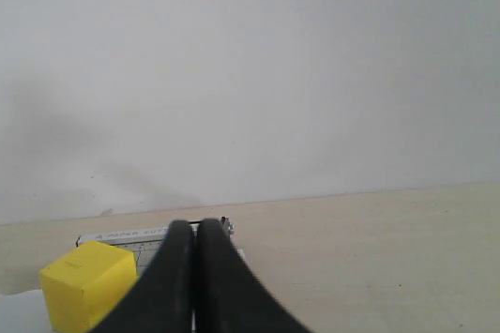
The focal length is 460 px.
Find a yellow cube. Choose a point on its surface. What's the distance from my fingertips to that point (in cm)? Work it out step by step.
Where the fingertips would meet: pixel (195, 254), depth ≈ 12.1 cm
Yellow cube: pixel (83, 283), depth ≈ 39.0 cm
Forward = object depth - fingertip depth = 39.0 - 12.1 = 26.9 cm
Right of the fingertips ≈ -9.3 cm
Down from the fingertips ≈ 10.1 cm
Total distance = sqrt(forward^2 + right^2 + down^2) = sqrt(26.9^2 + (-9.3)^2 + 10.1^2) = 30.2 cm
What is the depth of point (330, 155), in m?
0.677
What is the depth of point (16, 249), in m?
0.668
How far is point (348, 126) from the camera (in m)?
0.661
